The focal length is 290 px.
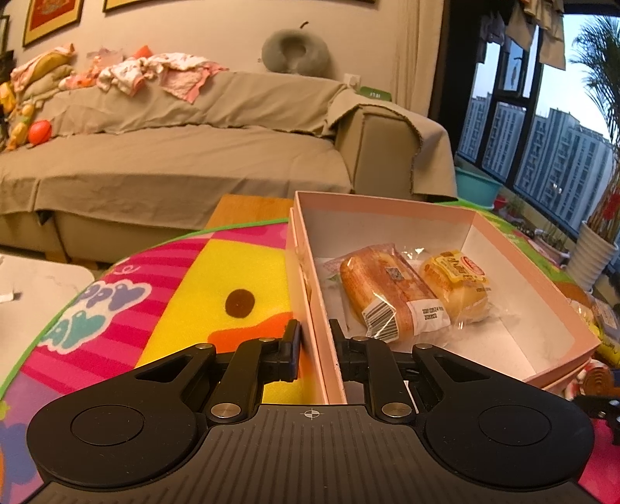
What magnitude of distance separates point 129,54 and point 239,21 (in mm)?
690

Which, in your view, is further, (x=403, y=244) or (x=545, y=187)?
(x=545, y=187)

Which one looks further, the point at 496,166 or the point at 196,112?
the point at 496,166

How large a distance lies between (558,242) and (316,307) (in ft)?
7.994

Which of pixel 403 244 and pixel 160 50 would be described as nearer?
pixel 403 244

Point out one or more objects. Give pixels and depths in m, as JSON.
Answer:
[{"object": "beige sofa", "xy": [174, 155], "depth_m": 0.802}, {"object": "pink cardboard box", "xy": [515, 252], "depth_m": 0.201}, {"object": "mat", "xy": [217, 279], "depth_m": 0.229}]

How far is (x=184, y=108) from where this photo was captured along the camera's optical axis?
114.6cm

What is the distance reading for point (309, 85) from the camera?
3.814 feet

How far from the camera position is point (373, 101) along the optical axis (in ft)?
2.678

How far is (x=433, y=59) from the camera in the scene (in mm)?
860

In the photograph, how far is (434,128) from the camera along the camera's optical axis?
0.684 meters

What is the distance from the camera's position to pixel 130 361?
146 millimetres

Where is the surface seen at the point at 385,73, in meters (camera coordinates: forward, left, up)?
(1.299, -0.398, 0.985)

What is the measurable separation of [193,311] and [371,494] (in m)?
0.183

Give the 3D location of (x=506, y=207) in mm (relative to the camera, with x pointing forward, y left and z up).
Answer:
(2190, -1780, 441)

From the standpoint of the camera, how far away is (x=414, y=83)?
37.81 inches

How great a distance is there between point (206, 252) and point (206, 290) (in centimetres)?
5.6

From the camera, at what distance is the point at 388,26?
114.6cm
